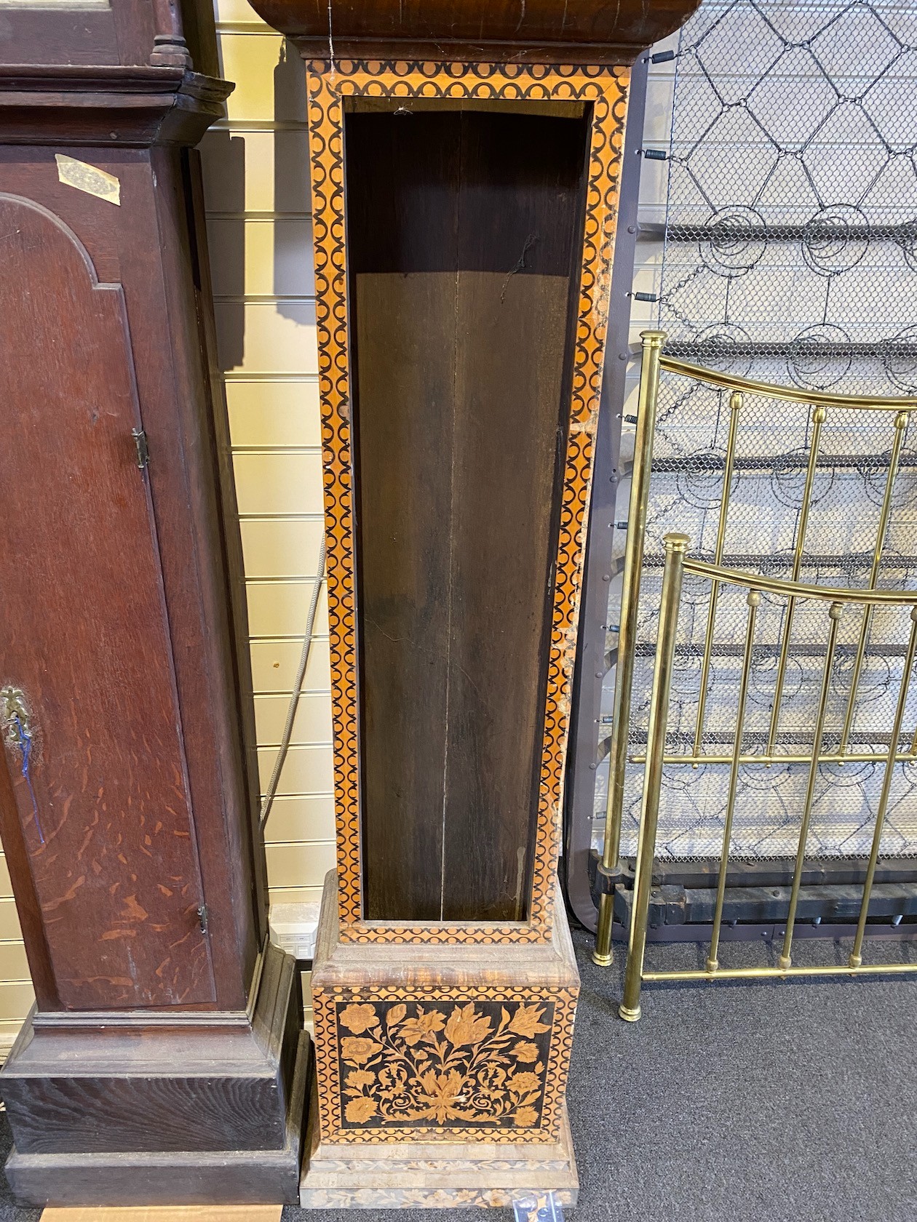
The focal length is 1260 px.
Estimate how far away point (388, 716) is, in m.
1.865
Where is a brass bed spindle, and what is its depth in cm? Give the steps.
Position in the image: (626, 625)
Endpoints: (602, 961), (650, 332)
Size in pixels = sqrt((650 - 602)^2 + (961 - 332)^2) = 631 px
True size ≈ 106.4 cm
Distance from the camera = focal length * true size / size in pixels = 1260 * 106.4 / 631 = 212.5 cm
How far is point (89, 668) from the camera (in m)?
1.702
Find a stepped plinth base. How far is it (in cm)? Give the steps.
Position in the image: (434, 1175)
Endpoints: (302, 1177), (573, 1169)
Size in pixels = sqrt((573 - 302)^2 + (1177 - 1169)^2) = 271 px
True size ≈ 41.7 cm
Distance from the camera = focal length * true size / size in pixels = 1260 * 41.7 / 271 = 193.9 cm
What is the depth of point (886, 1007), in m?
2.298
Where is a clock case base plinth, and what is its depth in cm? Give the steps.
Position in the image: (438, 1068)
Endpoints: (404, 1205), (472, 941)
Size in pixels = sqrt((472 - 404)^2 + (1205 - 941)^2) = 273 px
True size ≈ 41.3 cm
Distance from the camera = focal length * true size / size in pixels = 1260 * 41.3 / 273 = 190.6 cm
